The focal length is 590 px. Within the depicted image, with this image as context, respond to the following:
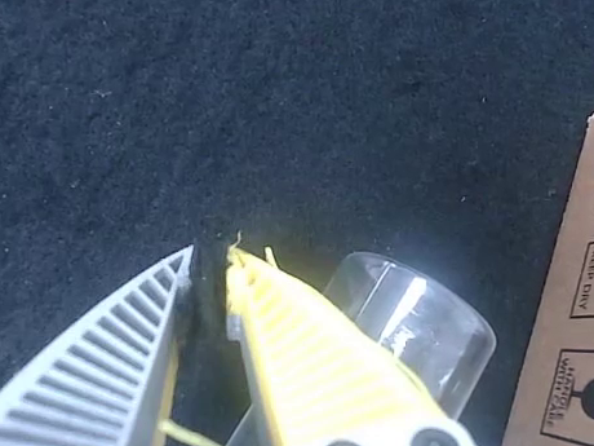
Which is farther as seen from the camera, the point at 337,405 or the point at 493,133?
the point at 493,133

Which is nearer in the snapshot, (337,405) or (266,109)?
(337,405)

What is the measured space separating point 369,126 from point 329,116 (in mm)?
13

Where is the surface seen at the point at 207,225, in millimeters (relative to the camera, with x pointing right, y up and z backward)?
(-25, -1, -165)

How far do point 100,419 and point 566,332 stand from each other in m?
0.123

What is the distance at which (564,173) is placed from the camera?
192 mm

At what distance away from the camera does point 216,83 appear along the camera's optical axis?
0.174m

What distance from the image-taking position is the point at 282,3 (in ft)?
0.605

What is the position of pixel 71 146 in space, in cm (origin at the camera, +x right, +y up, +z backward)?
(-6.3, 2.1, -16.1)

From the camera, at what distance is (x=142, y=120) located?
6.56 inches

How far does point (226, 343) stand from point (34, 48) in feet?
0.329

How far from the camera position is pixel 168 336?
0.112 metres

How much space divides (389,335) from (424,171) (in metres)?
0.064

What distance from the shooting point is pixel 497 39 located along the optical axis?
0.650ft

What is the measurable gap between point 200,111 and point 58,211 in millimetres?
49

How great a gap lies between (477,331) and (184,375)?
7.4 cm

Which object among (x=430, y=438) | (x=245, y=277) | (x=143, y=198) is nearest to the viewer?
(x=430, y=438)

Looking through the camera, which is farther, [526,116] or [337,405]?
[526,116]

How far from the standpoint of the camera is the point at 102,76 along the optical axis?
167mm

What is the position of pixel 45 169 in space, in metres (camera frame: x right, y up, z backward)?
(-0.069, 0.015, -0.158)

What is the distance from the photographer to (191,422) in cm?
15.4

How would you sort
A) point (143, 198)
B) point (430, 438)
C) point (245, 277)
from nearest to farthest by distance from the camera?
point (430, 438) → point (245, 277) → point (143, 198)

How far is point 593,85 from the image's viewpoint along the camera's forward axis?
20.2 centimetres
